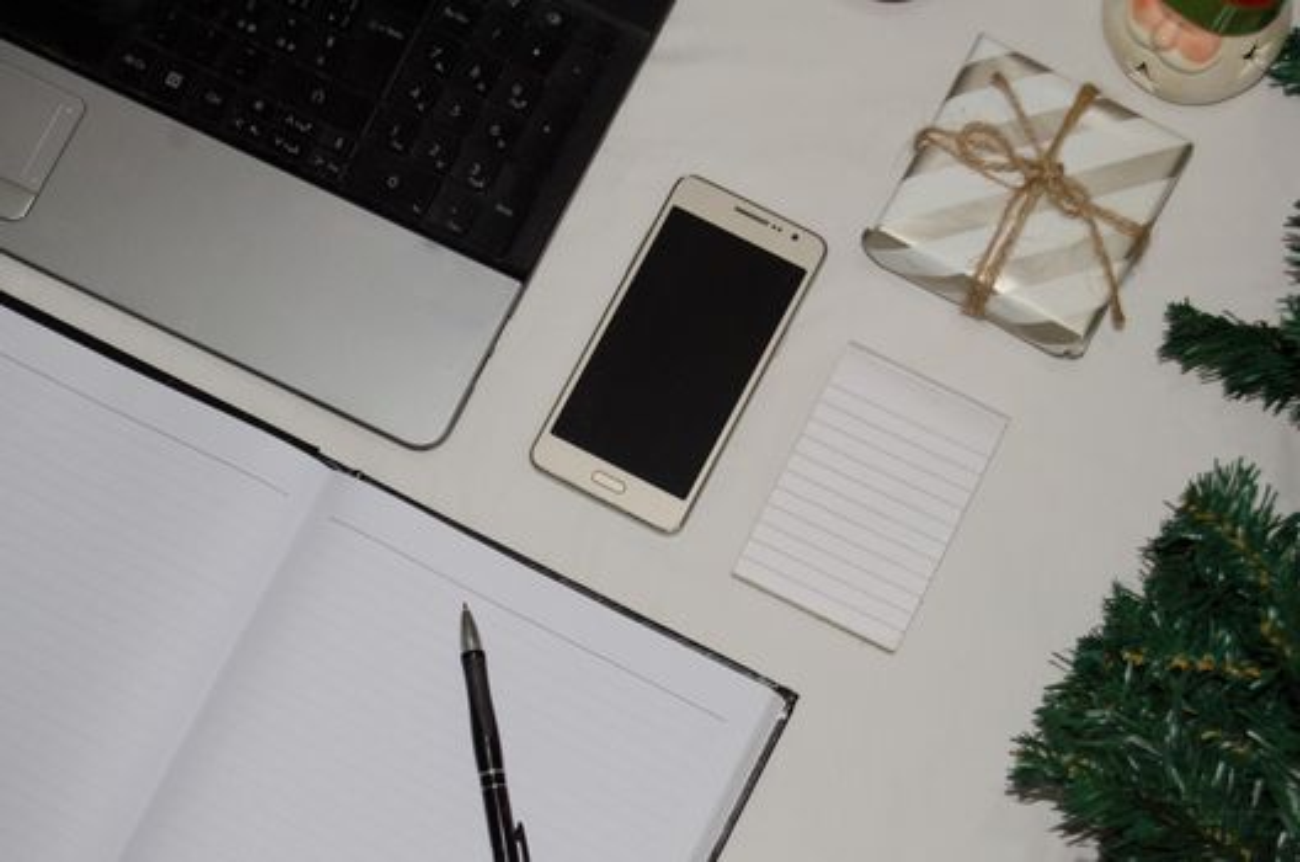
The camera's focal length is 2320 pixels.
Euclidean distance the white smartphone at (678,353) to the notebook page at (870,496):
0.10 metres
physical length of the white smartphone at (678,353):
0.14 metres
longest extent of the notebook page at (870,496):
0.11 metres
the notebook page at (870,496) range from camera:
0.98 metres
